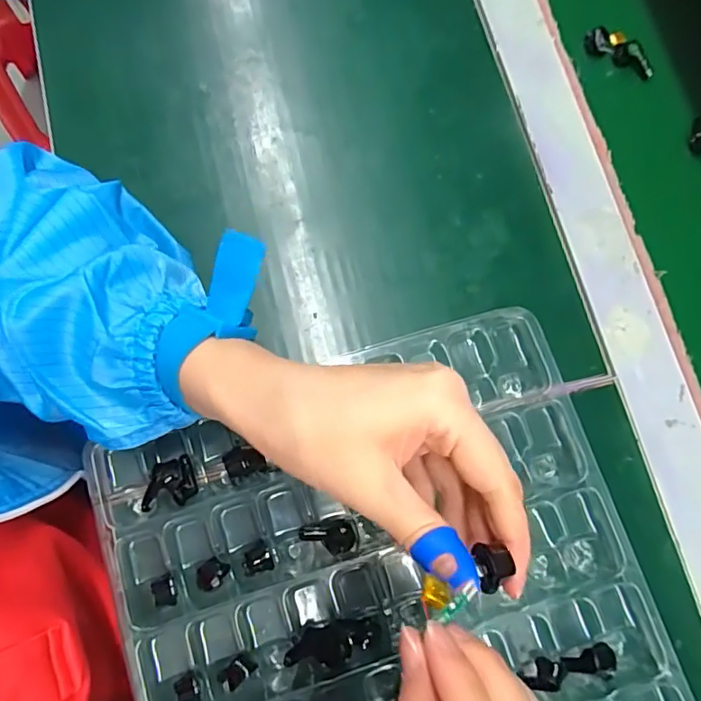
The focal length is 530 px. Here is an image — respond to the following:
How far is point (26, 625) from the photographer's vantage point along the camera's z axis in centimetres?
20.5

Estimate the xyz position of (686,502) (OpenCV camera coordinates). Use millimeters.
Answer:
(190, 87, 303)

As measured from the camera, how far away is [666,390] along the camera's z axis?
0.32m

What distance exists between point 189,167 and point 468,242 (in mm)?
182

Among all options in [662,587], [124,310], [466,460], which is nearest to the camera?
[466,460]

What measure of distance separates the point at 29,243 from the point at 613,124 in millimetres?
405

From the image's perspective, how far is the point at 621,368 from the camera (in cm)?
32.3

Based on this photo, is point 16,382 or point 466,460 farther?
point 16,382

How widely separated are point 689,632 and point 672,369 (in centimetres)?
14.6

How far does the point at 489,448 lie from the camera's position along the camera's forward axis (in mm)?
191

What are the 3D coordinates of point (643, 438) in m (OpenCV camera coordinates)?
(0.171, 0.052, 0.315)

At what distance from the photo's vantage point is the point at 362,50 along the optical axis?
37.4cm

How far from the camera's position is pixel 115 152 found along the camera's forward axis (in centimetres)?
33.7

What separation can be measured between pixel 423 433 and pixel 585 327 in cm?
18.4

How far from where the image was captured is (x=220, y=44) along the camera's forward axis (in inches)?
14.37

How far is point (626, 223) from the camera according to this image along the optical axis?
0.35 m

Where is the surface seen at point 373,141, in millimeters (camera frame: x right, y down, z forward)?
(14, -132, 348)

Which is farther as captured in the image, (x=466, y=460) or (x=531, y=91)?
(x=531, y=91)

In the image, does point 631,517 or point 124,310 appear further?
point 631,517

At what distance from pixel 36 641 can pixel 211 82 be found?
1.088ft

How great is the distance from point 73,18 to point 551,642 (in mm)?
475

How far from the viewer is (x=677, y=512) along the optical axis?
0.991ft

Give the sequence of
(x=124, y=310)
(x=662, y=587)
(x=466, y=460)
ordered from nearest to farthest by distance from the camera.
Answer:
(x=466, y=460), (x=124, y=310), (x=662, y=587)
